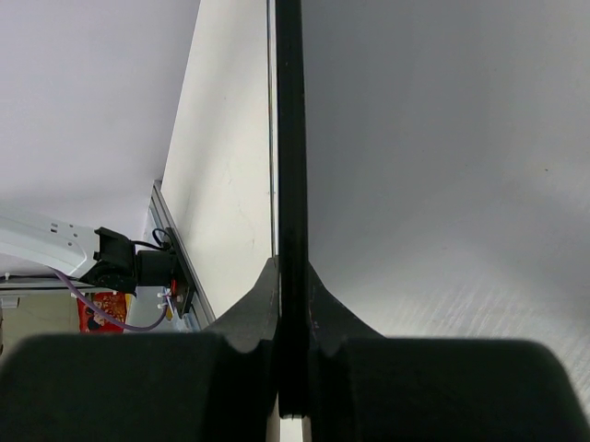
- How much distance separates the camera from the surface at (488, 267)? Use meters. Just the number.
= 0.187
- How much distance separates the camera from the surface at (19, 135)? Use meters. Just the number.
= 0.691
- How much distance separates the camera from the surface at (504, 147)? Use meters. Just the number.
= 0.184
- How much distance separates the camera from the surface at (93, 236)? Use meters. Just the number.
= 0.535
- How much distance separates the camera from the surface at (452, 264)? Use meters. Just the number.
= 0.204
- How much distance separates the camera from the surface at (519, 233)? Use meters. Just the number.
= 0.175
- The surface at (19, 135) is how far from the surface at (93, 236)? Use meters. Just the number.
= 0.339
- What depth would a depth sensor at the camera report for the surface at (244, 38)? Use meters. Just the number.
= 0.478
